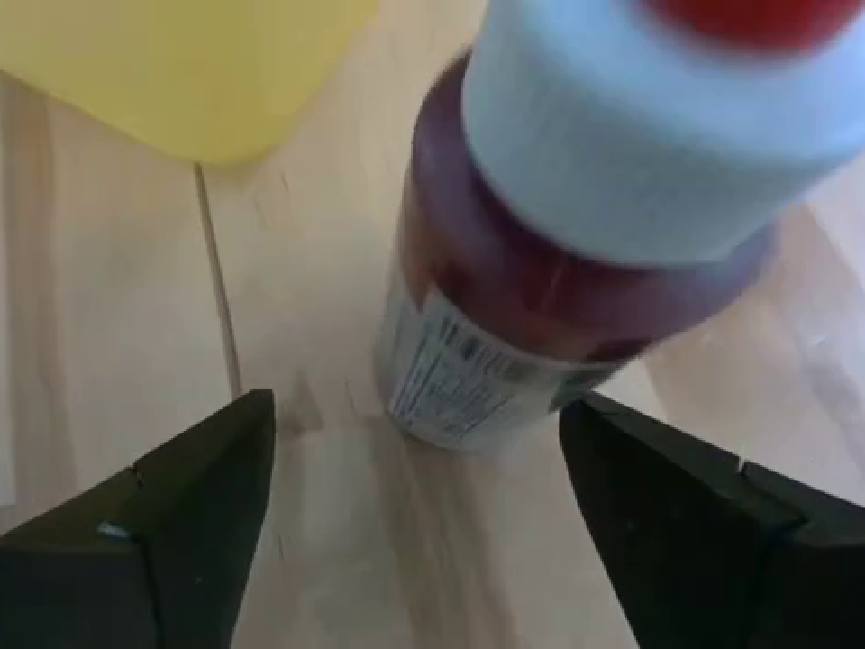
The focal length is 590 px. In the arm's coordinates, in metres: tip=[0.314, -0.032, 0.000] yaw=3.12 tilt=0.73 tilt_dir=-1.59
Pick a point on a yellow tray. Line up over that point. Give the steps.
Yellow tray: pixel (195, 73)
Going straight down, the gripper lands at: (431, 421)
Offset right in the picture ≈ -0.057 m
Offset up in the picture ≈ 0.091 m
Picture right, in the arm's axes = (cos(yaw), sin(yaw)) = (cos(3.12), sin(3.12)) = (-1.000, 0.022)
Picture up, in the arm's axes = (-sin(yaw), cos(yaw)) = (-0.022, -1.000)
Move = offset right × picture right + offset up × picture up = -0.057 × (-1.000, 0.022) + 0.091 × (-0.022, -1.000) = (0.055, -0.092) m
Target = tip + move = (0.314, -0.032) + (0.055, -0.092) = (0.369, -0.124) m
Length of the move = √(0.055² + (-0.092)²) = 0.107 m
Lined up to begin with (within 0.02 m)? 0.107 ≥ 0.02, so no
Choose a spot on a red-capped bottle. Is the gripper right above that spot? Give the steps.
Red-capped bottle: pixel (637, 123)
Going straight down, the gripper lands at: (431, 421)
Offset right in the picture ≈ 0.005 m
Offset up in the picture ≈ 0.000 m
Picture right, in the arm's axes = (cos(yaw), sin(yaw)) = (cos(3.12), sin(3.12)) = (-1.000, 0.022)
Picture up, in the arm's axes = (-sin(yaw), cos(yaw)) = (-0.022, -1.000)
Move = offset right × picture right + offset up × picture up = 0.005 × (-1.000, 0.022) + 0.000 × (-0.022, -1.000) = (-0.005, 0.000) m
Target = tip + move = (0.314, -0.032) + (-0.005, 0.000) = (0.309, -0.032) m
Length of the move = √((-0.005)² + 0.000²) = 0.005 m
Lined up (within 0.02 m)? 0.005 < 0.02, so yes
